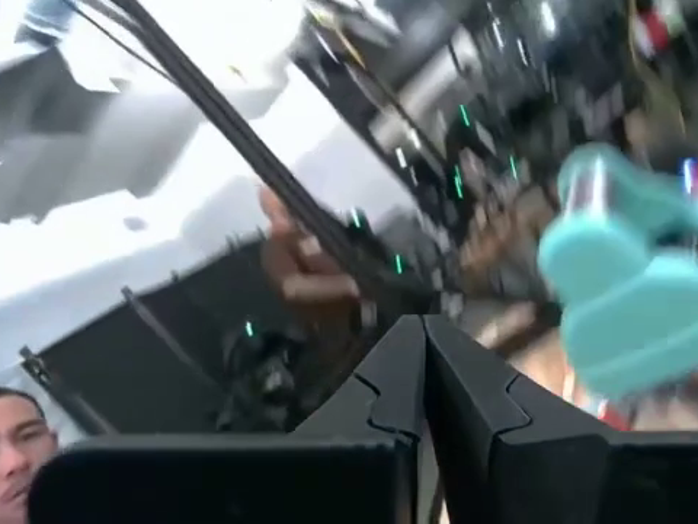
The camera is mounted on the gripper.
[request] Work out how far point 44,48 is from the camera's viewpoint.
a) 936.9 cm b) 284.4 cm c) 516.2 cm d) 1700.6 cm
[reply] b) 284.4 cm
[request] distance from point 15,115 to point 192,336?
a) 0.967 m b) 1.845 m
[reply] b) 1.845 m
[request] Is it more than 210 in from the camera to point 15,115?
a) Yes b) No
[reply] b) No
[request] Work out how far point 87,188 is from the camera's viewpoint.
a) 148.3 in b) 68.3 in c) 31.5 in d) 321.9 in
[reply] a) 148.3 in
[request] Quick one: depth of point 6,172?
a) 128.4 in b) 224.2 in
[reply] a) 128.4 in
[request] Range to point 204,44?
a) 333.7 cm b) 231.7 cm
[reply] a) 333.7 cm
